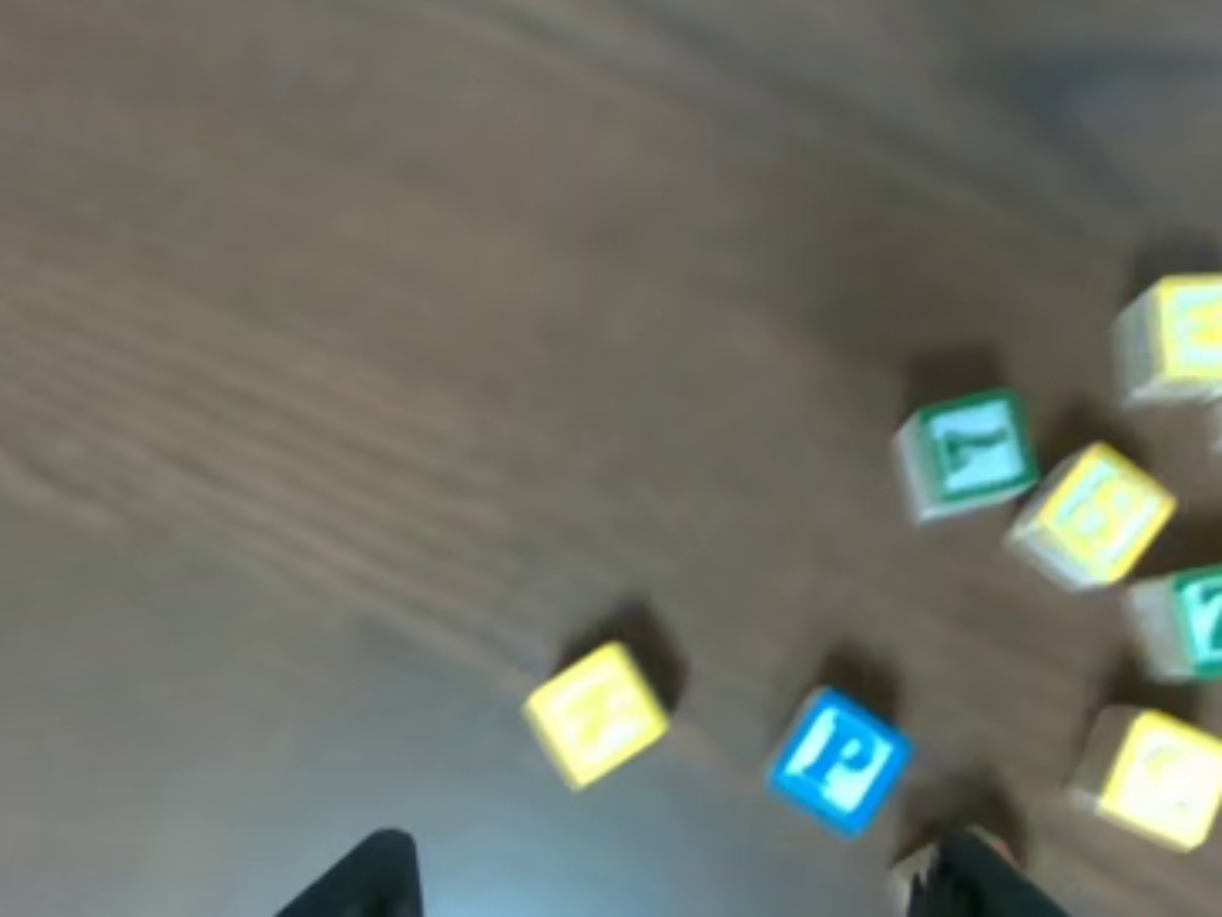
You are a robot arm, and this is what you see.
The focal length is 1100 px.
need width of the yellow-faced cube at (x=595, y=710)
Give it in centimeters. Number only. 3.5
How much distance separates the camera from the yellow-faced cube at (x=595, y=710) in centimeters? Number only. 31.4
How far would I have to move to get from the block at (x=1206, y=613) to the yellow-faced cube at (x=595, y=710) in a straight line in centimeters? Number only. 17.8
